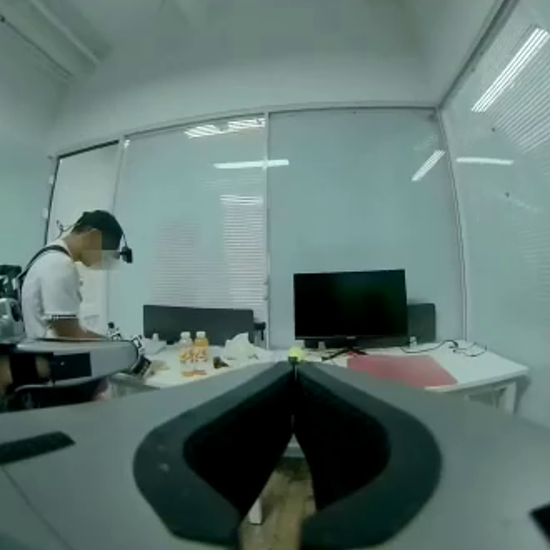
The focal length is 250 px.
Operator: width of the dark monitor at (337, 305)? Answer in metres. A rough figure will do. Just the number.
Robot: 0.4
Operator: Camera distance of the dark monitor at (337, 305)? Answer in metres. A rough figure will do. Just the number.
Robot: 1.4
Operator: How far does the dark monitor at (337, 305) extend at its longest? Answer in metres. A rough figure will do. Just the number.
Robot: 0.6
